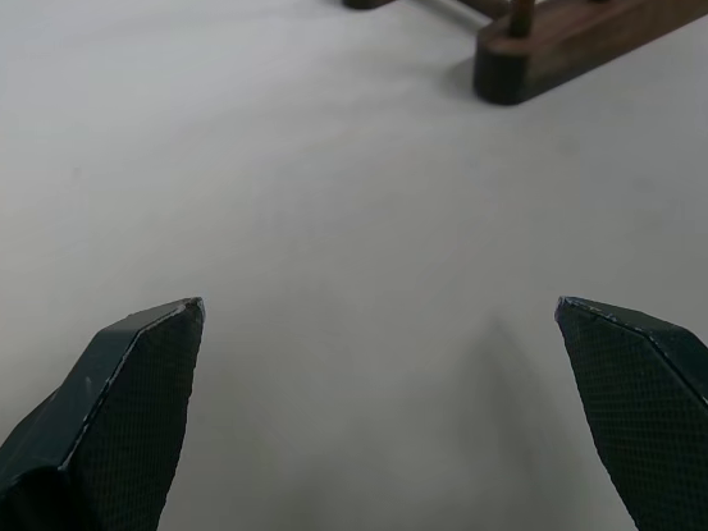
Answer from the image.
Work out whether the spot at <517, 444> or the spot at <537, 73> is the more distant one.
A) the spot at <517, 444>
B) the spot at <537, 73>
B) the spot at <537, 73>
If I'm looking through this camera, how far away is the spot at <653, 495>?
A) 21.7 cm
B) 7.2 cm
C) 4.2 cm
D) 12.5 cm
B) 7.2 cm
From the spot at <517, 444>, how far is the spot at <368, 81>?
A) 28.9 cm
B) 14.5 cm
B) 14.5 cm
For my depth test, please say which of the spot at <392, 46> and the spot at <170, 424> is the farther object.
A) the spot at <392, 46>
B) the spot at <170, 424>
A) the spot at <392, 46>
